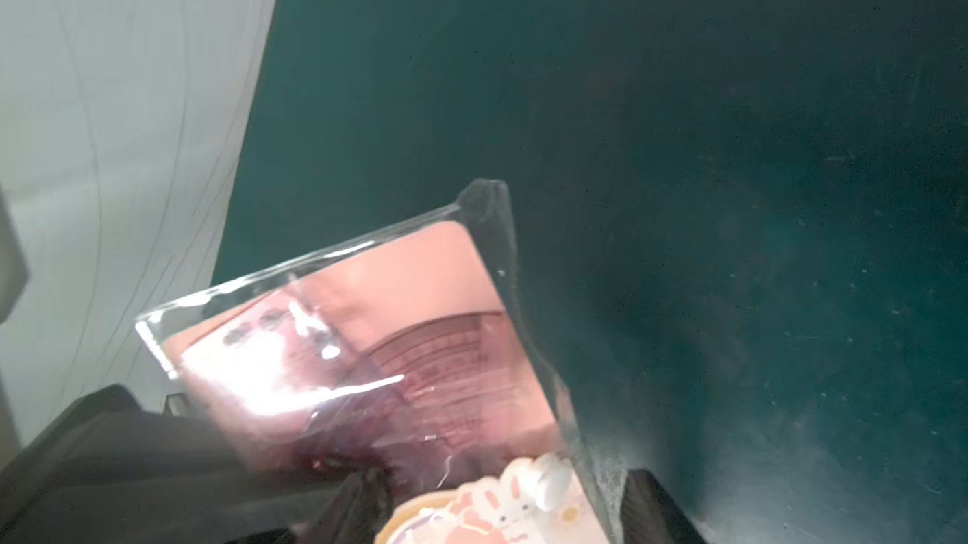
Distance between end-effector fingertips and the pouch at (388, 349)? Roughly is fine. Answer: Roughly 43 mm
